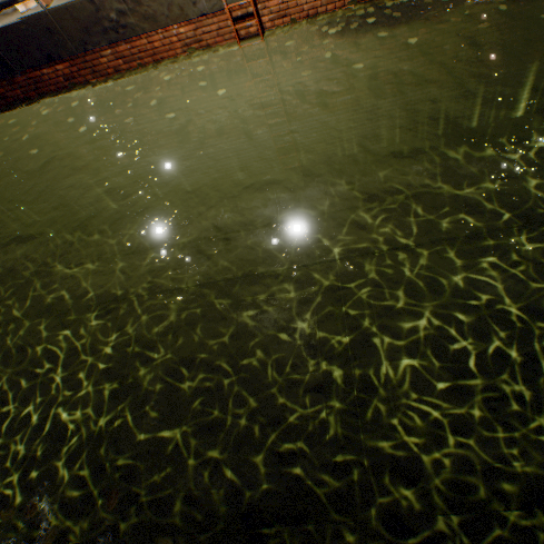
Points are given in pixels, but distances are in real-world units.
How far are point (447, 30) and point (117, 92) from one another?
641cm

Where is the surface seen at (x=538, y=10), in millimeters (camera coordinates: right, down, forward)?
(4764, -4651, 5995)

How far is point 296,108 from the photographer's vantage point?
7625mm

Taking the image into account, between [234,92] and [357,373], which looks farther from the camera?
[234,92]

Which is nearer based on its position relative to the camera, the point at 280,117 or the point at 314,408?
the point at 314,408

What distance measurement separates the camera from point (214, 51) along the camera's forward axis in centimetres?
660

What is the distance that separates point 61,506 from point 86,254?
19.5ft

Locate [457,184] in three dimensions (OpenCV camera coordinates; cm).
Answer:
(429, -202, 786)

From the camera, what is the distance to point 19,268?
10.8 metres

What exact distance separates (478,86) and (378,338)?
567cm

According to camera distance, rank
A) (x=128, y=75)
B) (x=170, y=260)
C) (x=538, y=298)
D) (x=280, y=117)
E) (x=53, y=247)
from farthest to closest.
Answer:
(x=53, y=247), (x=170, y=260), (x=280, y=117), (x=128, y=75), (x=538, y=298)

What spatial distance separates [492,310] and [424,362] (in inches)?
68.3

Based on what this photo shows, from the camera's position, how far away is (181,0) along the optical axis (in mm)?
6040

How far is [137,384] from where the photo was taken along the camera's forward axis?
8.04 m

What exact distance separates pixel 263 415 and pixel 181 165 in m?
6.06

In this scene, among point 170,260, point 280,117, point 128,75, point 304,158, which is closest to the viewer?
point 128,75

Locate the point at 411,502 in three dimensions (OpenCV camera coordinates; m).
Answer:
(2.20, 3.63, 5.37)

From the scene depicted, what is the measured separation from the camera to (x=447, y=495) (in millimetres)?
5262

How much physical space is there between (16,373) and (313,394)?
762 cm

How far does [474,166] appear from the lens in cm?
788

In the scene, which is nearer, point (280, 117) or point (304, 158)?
point (280, 117)

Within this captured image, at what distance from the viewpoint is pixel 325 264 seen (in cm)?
823

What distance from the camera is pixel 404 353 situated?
6751 mm
